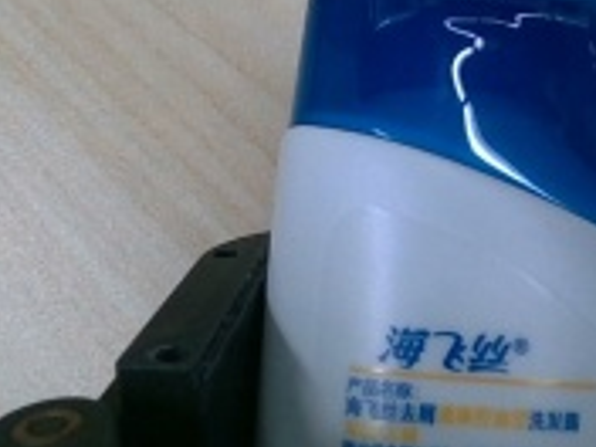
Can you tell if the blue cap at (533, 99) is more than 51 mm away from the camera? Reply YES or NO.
YES.

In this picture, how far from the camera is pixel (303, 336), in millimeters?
70 mm.

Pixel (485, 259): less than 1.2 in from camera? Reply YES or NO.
NO.

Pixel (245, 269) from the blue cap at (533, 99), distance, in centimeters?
3.6 cm.

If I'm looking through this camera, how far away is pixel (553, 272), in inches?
2.5 in.

